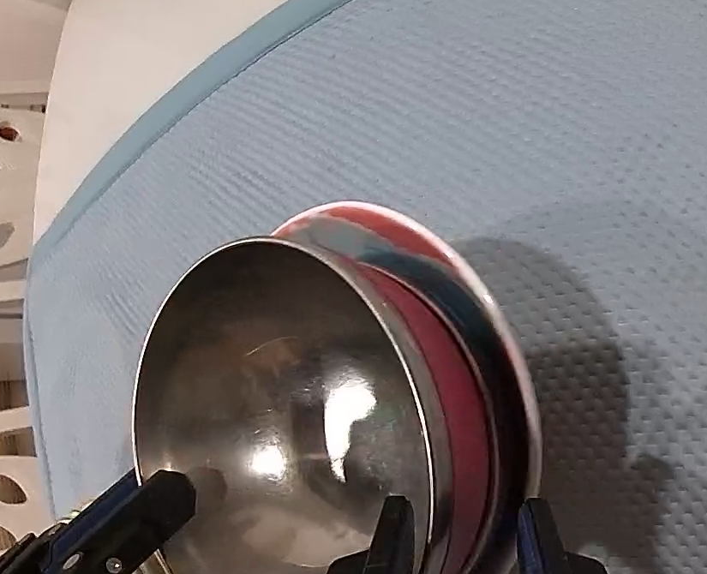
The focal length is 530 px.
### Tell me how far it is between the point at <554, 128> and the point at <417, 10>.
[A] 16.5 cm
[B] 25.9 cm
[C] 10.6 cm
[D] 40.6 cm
C

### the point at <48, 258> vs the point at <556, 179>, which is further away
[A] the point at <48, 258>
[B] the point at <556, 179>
A

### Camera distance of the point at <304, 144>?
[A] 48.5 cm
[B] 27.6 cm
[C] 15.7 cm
B

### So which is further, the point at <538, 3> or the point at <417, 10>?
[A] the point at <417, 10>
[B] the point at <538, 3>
A

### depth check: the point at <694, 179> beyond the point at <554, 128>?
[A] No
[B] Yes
A

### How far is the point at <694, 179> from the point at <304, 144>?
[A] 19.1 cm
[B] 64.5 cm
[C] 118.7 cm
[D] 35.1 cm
A

